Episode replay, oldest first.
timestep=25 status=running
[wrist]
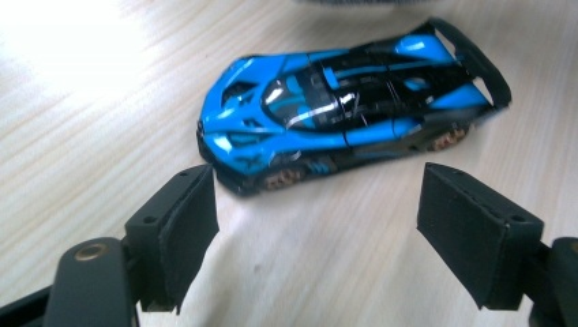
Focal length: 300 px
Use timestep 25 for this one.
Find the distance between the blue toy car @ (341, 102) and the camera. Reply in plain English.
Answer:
Roughly 134 mm from the viewpoint.
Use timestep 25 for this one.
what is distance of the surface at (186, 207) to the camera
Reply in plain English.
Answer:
Estimated at 72 mm.
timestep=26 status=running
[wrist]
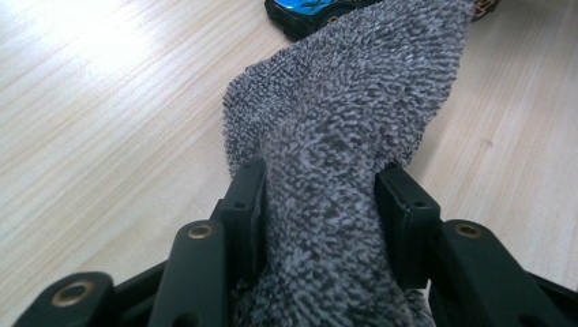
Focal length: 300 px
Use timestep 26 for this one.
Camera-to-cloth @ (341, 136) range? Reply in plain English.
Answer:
Close to 84 mm.
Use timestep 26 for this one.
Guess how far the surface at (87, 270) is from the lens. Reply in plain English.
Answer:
Close to 113 mm.
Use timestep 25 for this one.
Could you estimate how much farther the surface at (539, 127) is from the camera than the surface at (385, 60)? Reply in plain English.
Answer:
Roughly 31 mm.
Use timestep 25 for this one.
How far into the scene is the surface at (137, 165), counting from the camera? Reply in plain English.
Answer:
142 mm or so.
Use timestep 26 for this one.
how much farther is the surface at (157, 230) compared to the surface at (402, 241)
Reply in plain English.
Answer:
Around 50 mm deeper.
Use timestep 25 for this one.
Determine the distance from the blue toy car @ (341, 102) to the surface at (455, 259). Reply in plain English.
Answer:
About 81 mm.
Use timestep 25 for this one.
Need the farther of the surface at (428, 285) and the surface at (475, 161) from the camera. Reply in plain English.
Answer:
The surface at (475, 161), by depth.
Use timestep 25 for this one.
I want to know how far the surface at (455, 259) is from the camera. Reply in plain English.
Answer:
75 mm from the camera.
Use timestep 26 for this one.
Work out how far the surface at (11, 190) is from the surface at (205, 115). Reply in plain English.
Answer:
Best guess: 89 mm.
